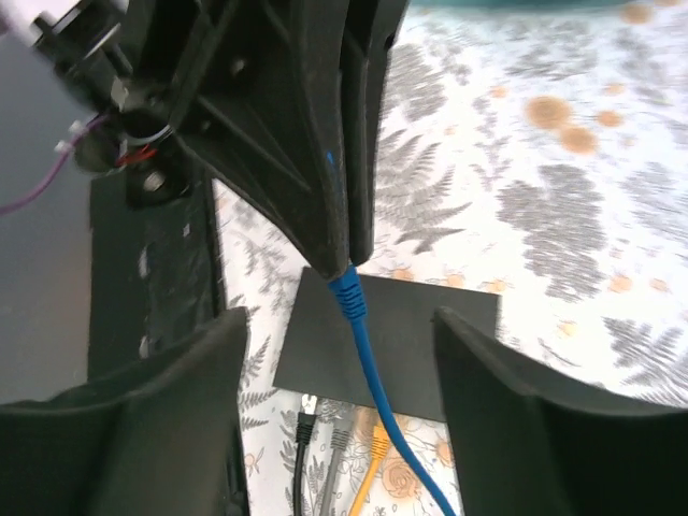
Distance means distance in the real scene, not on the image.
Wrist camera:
Input: How far are the spot at (324, 126) and the spot at (260, 345) from each other? Reply in plain English.
Output: Between the spot at (324, 126) and the spot at (260, 345), the distance is 0.264 meters.
Input: How far are the spot at (339, 374) and the spot at (629, 145) from each other? Reply in plain English.
Output: Between the spot at (339, 374) and the spot at (629, 145), the distance is 0.330 meters.
Input: How far are the spot at (301, 450) and the spot at (114, 338) from each other? Reply in plain English.
Output: Between the spot at (301, 450) and the spot at (114, 338), the distance is 0.202 meters.
Input: distance from camera to the spot at (301, 450)? Reply in plain English.
Output: Along the camera's viewing axis, the spot at (301, 450) is 0.310 meters out.
Input: Please tell me whether the spot at (260, 182) or the spot at (114, 338) is farther from the camera. Reply in plain English.
Output: Given the spot at (260, 182) and the spot at (114, 338), the farther one from the lens is the spot at (114, 338).
Input: closer to camera: the spot at (629, 145) or the spot at (324, 126)? Reply in plain English.
Output: Of the two, the spot at (629, 145) and the spot at (324, 126), the one nearest the camera is the spot at (324, 126).
Input: How far away does the spot at (339, 374) sit from the point where this was shot? Reply in plain English.
Output: Relative to the camera, the spot at (339, 374) sits at a depth of 0.314 meters.
Input: What distance is the spot at (260, 345) from the camera at? Reply in plain English.
Output: The spot at (260, 345) lies at roughly 0.357 meters from the camera.
